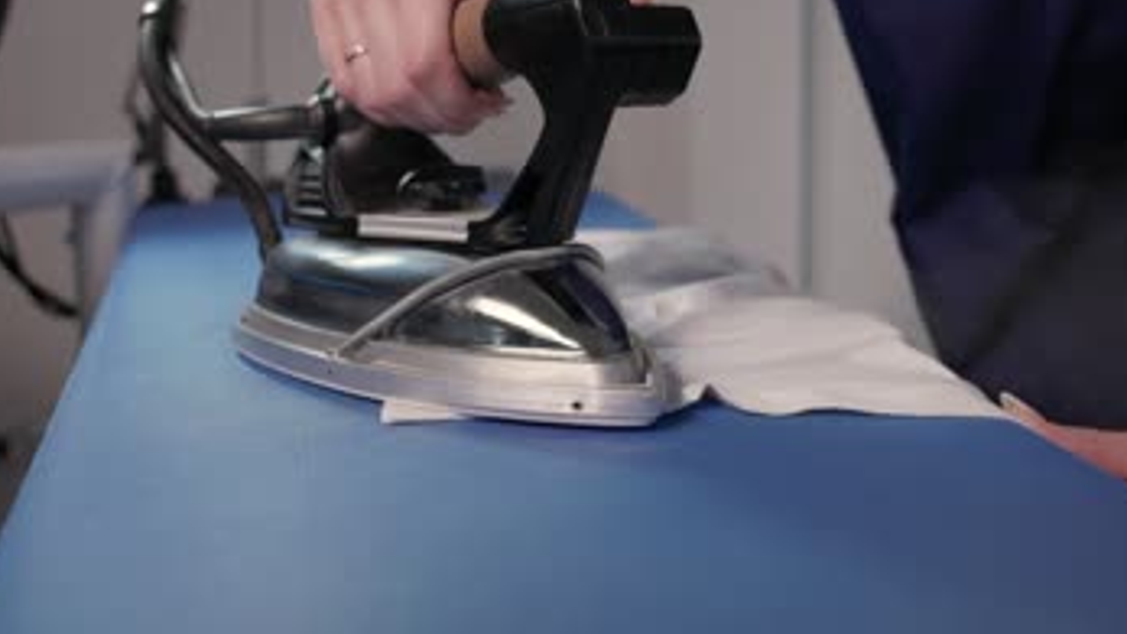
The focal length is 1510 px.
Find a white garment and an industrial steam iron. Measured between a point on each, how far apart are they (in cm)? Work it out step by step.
White garment: at (755, 339), depth: about 74.4 cm
Industrial steam iron: at (443, 232), depth: about 68.9 cm
Gap across the image: about 15.6 cm
Depth gap = 74.4 - 68.9 = 5.5 cm
Straight-line distance = sqrt(gap across the image^2 + depth gap^2) = sqrt(15.6^2 + 5.5^2) = 16.5 cm
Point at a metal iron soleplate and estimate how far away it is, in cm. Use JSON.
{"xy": [469, 375], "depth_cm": 62.9}
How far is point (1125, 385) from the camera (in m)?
0.901
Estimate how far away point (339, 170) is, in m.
0.759
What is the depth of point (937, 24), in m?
0.950
